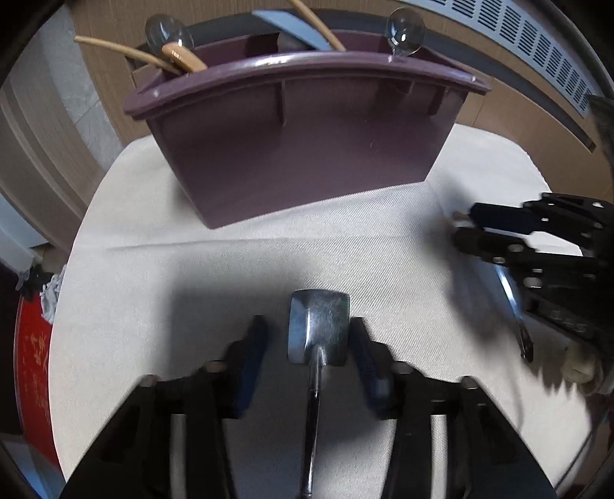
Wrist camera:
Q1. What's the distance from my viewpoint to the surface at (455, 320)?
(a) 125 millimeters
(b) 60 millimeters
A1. a

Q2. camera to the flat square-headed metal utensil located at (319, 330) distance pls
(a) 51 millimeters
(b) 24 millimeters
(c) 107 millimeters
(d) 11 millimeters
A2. c

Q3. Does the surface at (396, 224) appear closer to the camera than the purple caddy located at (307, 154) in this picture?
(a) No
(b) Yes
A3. a

